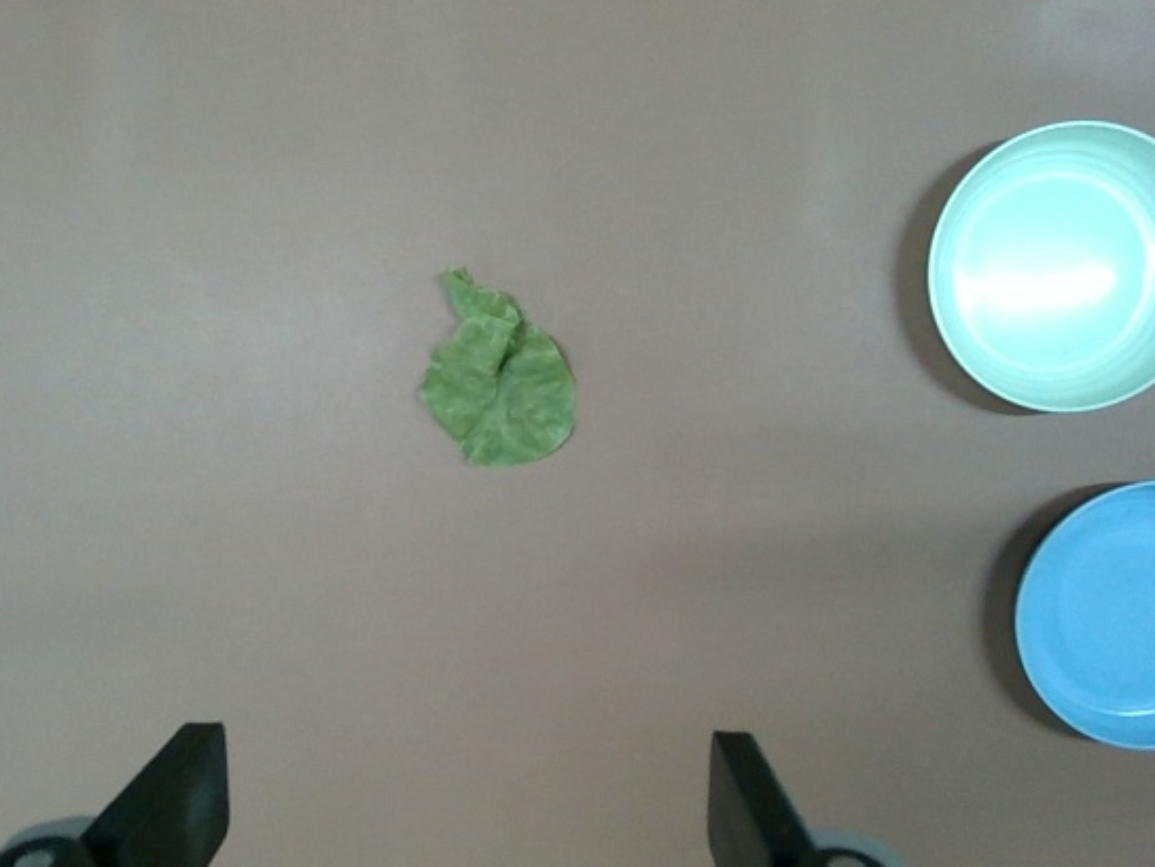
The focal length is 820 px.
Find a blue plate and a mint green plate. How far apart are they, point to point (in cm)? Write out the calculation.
Blue plate: pixel (1113, 611), depth ~ 59.6 cm
Mint green plate: pixel (1067, 261), depth ~ 57.6 cm
Difference across the image ~ 25.6 cm
Depth difference = 59.6 - 57.6 = 2.0 cm
Straight-line distance = sqrt(difference across the image**2 + depth difference**2) = sqrt(25.6**2 + 2.0**2) = 25.7 cm
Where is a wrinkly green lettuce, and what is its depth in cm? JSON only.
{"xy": [503, 378], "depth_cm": 60.7}
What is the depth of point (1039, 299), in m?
0.579
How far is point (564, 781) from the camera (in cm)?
63.7
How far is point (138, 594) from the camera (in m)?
0.636
